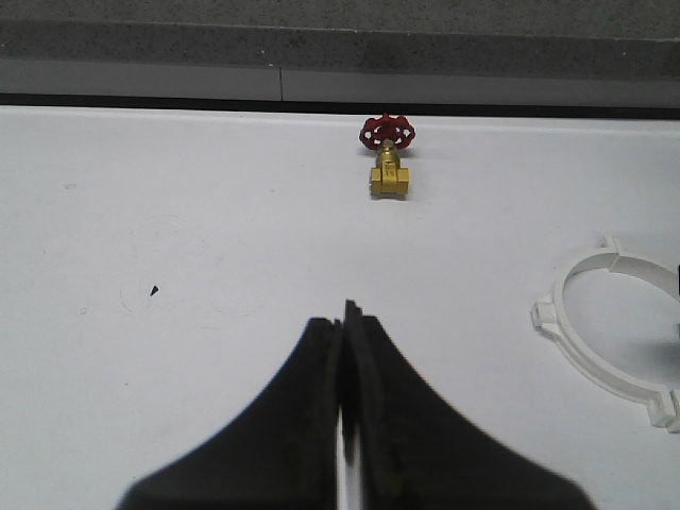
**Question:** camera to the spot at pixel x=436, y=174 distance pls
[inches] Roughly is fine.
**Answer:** 19

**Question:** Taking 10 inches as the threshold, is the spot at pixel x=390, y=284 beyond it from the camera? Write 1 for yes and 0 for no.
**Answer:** 1

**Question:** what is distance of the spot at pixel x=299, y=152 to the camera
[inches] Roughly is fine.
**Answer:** 20

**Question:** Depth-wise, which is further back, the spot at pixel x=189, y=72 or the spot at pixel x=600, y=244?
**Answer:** spot at pixel x=189, y=72

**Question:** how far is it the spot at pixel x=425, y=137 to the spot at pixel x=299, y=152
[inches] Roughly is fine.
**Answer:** 5

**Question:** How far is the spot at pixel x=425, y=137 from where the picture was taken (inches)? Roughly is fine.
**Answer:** 21

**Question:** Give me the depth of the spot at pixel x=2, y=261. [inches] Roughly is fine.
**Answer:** 16

